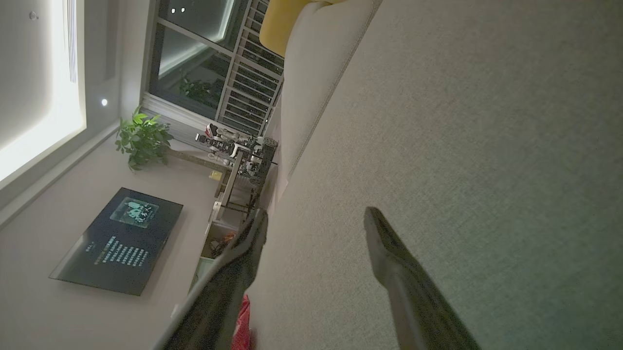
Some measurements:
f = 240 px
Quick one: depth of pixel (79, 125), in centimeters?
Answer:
approx. 285.4 cm
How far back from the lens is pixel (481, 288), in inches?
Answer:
approx. 5.1 in
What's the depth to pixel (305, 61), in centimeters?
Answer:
approx. 93.0 cm
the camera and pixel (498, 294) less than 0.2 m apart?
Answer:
yes
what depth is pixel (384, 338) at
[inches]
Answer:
approx. 6.9 in
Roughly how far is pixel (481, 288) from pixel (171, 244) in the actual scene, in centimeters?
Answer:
approx. 316.1 cm
